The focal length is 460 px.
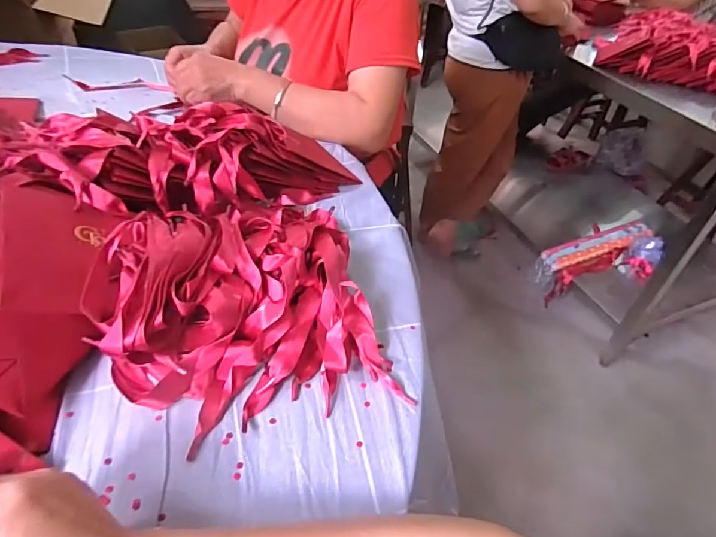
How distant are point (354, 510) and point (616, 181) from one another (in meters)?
2.159

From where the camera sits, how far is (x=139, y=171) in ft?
1.762

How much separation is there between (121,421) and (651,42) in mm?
1417

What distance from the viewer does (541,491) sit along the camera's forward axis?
111.4 centimetres

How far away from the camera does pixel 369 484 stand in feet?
1.161

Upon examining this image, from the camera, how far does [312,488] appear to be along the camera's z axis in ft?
1.152

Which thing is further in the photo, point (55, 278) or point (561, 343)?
point (561, 343)

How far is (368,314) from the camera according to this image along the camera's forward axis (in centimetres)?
44.2

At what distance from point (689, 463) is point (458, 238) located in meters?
1.038

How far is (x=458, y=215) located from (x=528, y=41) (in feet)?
2.075

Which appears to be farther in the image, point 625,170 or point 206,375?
point 625,170

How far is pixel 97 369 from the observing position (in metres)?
0.412

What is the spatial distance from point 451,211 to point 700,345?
1040 mm

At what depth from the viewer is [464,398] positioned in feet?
3.895

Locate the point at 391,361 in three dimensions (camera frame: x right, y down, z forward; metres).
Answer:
(0.032, 0.087, 0.432)

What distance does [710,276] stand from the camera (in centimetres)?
146.5

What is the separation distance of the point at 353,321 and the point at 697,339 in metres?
1.767

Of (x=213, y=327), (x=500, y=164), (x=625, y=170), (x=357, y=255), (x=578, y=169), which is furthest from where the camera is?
(x=578, y=169)

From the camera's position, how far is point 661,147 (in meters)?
2.282

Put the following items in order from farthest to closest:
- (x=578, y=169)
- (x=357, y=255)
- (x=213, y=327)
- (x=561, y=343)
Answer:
(x=578, y=169), (x=561, y=343), (x=357, y=255), (x=213, y=327)

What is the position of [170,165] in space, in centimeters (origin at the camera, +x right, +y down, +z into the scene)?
(-21.6, -11.9, 53.9)

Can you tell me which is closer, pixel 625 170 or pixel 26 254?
pixel 26 254

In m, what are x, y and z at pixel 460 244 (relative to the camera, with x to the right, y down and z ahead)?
(0.417, -0.098, 1.864)
